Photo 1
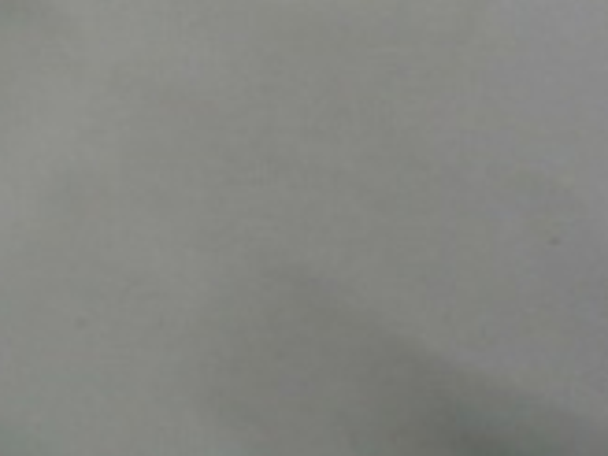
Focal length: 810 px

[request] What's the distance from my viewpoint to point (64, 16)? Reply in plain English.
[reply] It's 7 in away.
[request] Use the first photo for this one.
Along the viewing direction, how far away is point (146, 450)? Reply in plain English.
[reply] Approximately 5 in.
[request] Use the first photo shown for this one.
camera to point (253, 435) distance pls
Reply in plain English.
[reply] I'd say 5 in.
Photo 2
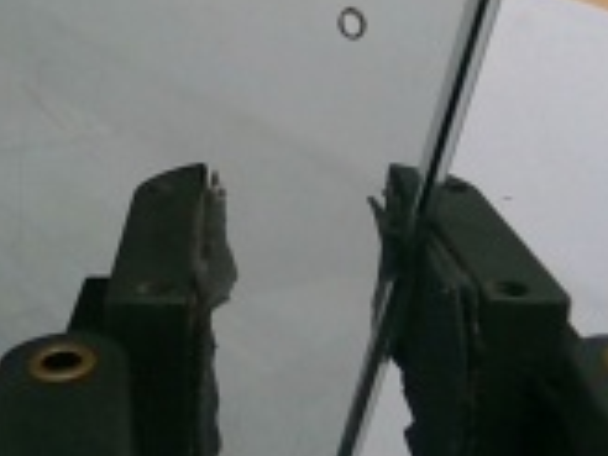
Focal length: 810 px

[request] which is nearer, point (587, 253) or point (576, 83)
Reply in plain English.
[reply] Looks like point (587, 253).
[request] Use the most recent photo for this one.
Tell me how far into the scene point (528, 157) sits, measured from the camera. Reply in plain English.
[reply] Its depth is about 11 in.
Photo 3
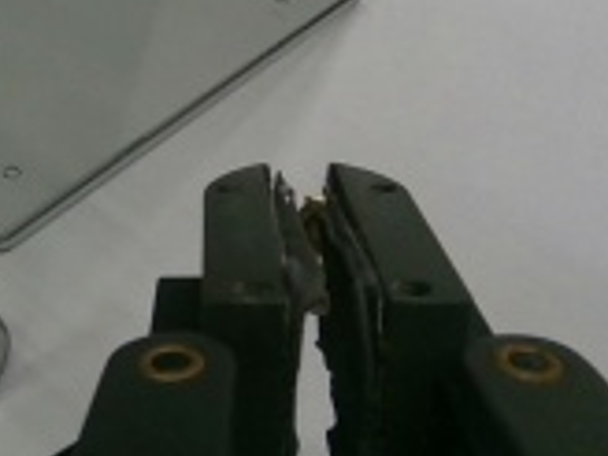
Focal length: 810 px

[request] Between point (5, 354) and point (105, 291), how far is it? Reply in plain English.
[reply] About 1 in.
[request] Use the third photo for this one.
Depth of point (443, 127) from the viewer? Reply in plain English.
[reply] Maybe 8 in.
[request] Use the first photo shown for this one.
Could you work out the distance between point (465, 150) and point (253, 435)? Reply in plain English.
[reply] About 3 in apart.
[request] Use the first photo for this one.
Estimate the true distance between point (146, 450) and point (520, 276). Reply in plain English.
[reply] ~3 in
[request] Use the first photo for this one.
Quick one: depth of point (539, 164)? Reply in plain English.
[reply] 6 in.
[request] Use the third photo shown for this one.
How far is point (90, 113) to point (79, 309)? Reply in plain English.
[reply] It comes to 2 in.
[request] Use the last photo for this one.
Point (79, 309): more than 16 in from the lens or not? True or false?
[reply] False
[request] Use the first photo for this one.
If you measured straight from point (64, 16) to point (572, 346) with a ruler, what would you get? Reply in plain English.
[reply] About 5 in.
